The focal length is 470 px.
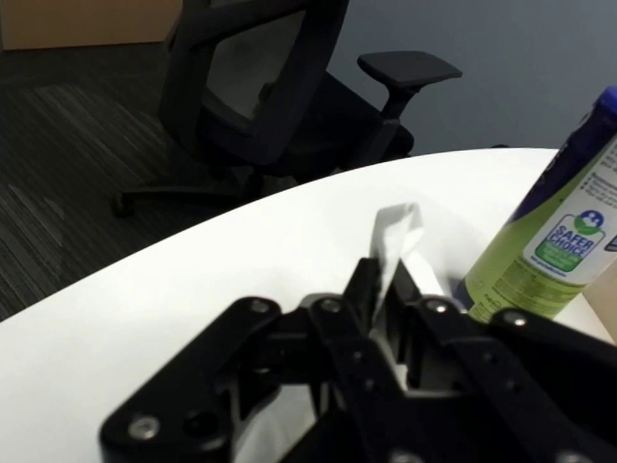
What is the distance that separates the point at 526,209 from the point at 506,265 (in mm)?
31

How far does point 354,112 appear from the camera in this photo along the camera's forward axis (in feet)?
3.631

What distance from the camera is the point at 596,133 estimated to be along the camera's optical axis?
21.6cm

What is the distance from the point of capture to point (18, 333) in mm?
185

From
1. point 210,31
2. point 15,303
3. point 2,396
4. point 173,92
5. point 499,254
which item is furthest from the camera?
point 15,303

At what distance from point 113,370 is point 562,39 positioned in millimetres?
1671

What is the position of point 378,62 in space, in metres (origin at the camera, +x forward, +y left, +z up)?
(0.848, -0.124, 0.302)

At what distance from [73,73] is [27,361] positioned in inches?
76.04

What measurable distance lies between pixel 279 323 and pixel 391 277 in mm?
49

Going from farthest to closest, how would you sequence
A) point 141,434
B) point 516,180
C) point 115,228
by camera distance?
point 115,228
point 516,180
point 141,434

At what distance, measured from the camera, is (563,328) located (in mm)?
121

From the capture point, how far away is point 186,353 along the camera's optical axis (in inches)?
4.15

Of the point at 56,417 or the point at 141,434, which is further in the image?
the point at 56,417

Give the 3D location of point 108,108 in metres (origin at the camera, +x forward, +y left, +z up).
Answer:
(1.691, 0.732, 0.447)

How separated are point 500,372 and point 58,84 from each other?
1961mm

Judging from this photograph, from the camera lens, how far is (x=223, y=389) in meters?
0.095

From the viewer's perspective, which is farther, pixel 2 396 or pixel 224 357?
pixel 2 396

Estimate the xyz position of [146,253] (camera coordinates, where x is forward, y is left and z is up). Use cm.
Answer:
(24.0, 8.4, -1.1)

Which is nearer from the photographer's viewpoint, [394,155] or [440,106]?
[394,155]

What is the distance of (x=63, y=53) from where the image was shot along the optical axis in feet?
6.187

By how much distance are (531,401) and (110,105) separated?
1867 millimetres

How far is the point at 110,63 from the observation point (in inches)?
76.82

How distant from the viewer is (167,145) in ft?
5.356
